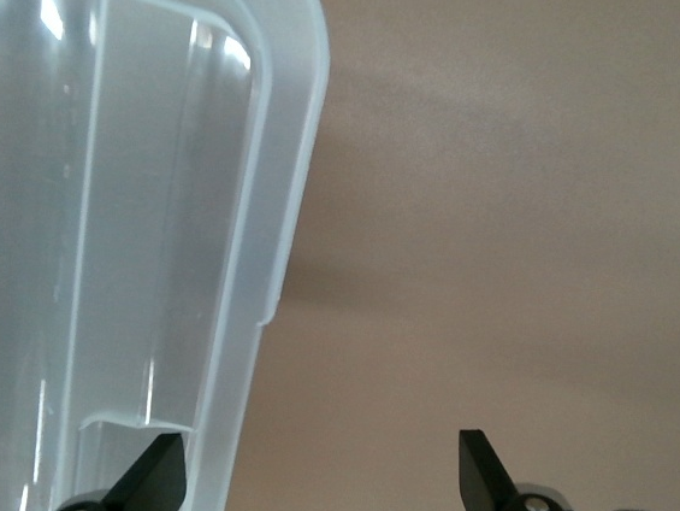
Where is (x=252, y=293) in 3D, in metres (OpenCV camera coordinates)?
(-0.026, 0.011, 0.139)

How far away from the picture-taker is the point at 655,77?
0.29 m

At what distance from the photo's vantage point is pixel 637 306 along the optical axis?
335 millimetres

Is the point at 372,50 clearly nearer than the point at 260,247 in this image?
No

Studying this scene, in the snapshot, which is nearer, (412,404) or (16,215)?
(16,215)

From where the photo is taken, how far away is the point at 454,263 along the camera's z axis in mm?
326

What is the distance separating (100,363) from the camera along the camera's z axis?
0.32 meters

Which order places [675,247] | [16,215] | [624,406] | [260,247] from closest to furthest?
1. [260,247]
2. [16,215]
3. [675,247]
4. [624,406]

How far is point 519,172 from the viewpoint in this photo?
309 mm

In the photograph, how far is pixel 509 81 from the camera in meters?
0.29

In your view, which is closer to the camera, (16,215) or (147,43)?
(147,43)

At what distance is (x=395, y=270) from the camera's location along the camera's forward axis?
0.33 metres

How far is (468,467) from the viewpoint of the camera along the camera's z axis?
0.13m

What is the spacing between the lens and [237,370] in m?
0.15

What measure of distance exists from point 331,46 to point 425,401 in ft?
0.86

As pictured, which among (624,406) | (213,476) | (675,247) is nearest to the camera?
(213,476)

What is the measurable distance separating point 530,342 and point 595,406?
0.08 meters

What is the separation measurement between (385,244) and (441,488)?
0.22 metres

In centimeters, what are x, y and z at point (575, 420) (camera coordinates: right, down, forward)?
(18.9, 13.2, 36.2)

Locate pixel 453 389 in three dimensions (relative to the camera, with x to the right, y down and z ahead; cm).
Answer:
(8.8, 10.4, 35.5)

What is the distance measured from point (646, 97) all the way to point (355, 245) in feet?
0.69

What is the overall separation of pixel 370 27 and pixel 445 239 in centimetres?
14.3

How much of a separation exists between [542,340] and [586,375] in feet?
0.16
